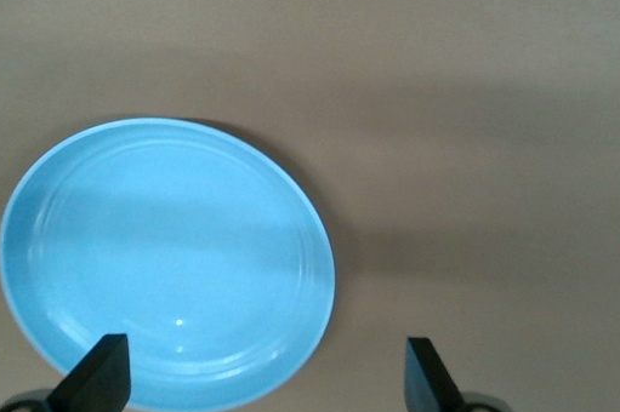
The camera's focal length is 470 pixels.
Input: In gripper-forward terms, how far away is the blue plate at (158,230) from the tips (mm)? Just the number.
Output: 128
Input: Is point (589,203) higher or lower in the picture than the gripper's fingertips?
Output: higher
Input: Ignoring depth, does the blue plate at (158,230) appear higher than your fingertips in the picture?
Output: yes
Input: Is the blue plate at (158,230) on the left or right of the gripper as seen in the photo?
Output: left
